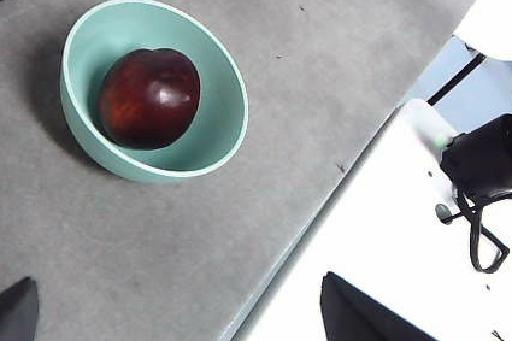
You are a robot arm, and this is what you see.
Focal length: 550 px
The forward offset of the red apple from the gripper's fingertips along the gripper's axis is 8 inches.
